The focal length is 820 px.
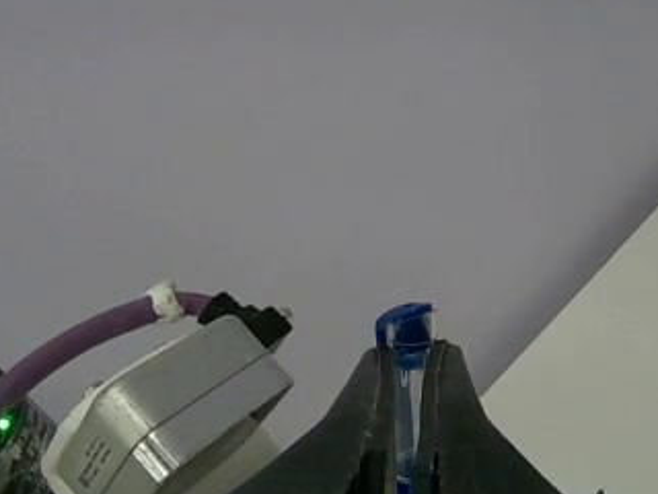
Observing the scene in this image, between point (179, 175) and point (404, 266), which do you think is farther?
point (404, 266)

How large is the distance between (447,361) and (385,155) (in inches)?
19.05

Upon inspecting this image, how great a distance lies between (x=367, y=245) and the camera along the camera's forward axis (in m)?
0.633

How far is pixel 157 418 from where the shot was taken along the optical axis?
174 mm

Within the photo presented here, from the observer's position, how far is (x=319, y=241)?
2.054ft

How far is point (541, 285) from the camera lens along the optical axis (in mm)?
672

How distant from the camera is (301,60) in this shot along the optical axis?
1.893ft

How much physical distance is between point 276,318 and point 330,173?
0.411 m

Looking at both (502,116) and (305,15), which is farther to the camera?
(502,116)

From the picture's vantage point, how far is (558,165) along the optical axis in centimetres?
63.7

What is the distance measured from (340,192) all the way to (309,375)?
15.3 centimetres

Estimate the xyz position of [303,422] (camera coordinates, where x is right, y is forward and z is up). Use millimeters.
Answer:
(-20, 676, -145)

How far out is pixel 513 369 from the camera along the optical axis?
26.15 inches

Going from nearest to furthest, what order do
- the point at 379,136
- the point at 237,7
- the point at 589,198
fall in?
the point at 237,7
the point at 379,136
the point at 589,198

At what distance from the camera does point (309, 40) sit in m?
0.573

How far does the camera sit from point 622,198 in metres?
0.657

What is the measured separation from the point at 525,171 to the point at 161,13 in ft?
0.955

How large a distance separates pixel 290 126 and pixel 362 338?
182mm

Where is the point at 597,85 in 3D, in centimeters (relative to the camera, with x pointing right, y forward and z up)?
(21.1, 62.0, 12.7)

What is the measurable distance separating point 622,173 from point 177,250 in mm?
357

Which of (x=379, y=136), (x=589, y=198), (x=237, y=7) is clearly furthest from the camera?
(x=589, y=198)

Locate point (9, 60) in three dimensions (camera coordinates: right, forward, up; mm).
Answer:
(-198, 542, 116)

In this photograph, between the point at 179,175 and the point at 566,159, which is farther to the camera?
the point at 566,159
